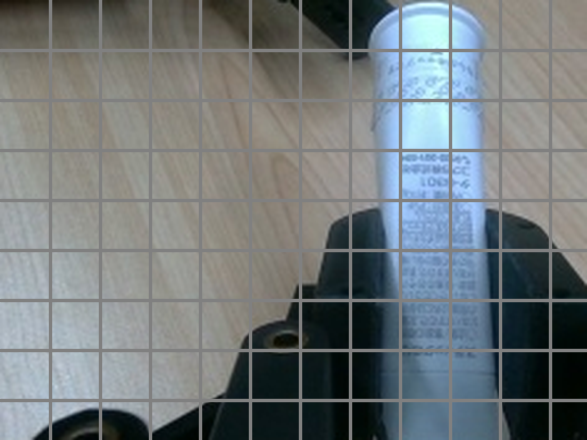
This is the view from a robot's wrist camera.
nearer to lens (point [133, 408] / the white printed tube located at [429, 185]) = white printed tube located at [429, 185]
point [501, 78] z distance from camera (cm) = 20.9
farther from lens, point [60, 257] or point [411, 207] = point [60, 257]
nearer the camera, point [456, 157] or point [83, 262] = point [456, 157]
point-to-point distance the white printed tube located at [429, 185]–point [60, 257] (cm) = 11.5
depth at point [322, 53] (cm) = 21.4
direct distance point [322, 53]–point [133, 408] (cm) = 14.3
